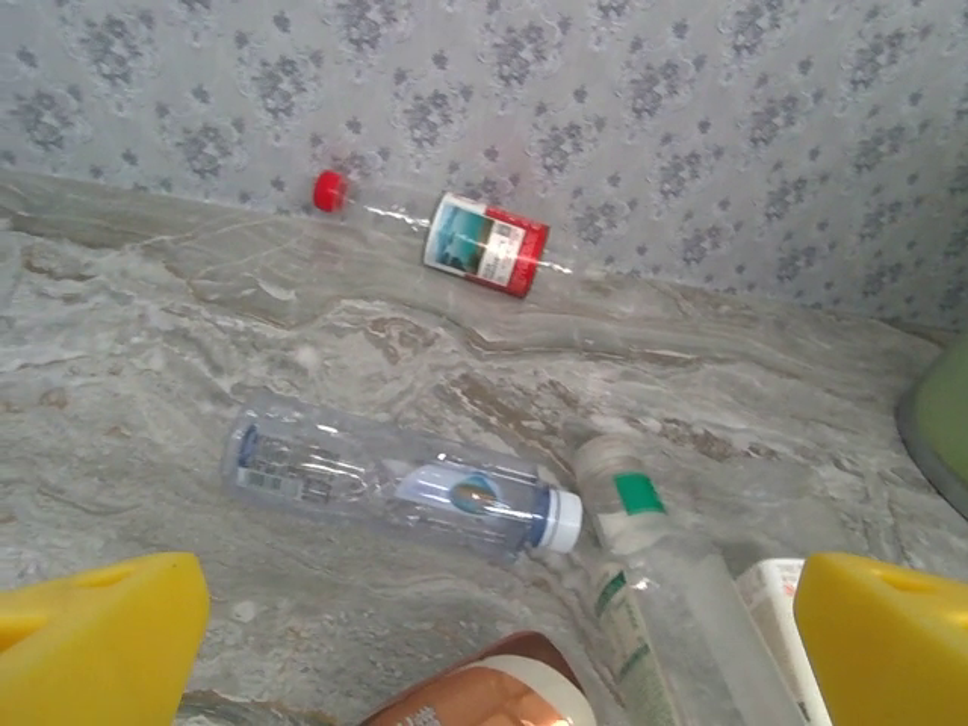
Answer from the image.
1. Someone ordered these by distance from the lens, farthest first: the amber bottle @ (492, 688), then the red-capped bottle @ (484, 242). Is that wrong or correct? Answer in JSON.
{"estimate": "wrong"}
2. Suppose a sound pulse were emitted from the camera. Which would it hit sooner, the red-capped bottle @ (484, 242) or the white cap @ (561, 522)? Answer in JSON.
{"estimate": "the white cap"}
